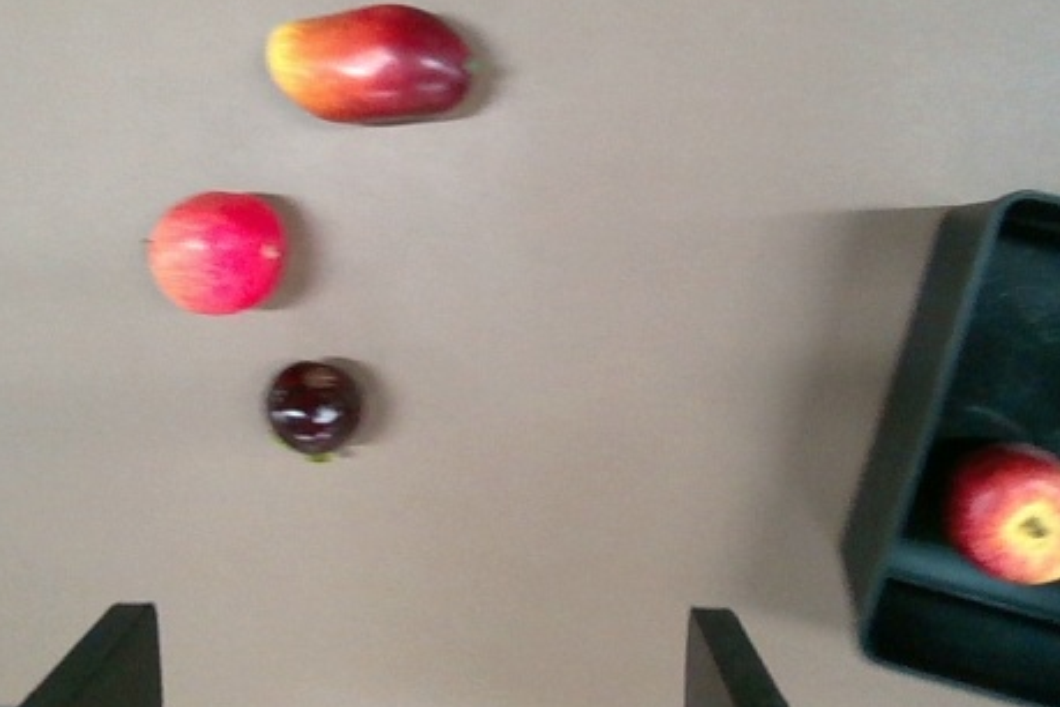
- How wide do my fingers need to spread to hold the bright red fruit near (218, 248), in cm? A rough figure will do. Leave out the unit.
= 8
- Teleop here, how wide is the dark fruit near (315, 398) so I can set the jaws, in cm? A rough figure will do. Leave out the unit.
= 6
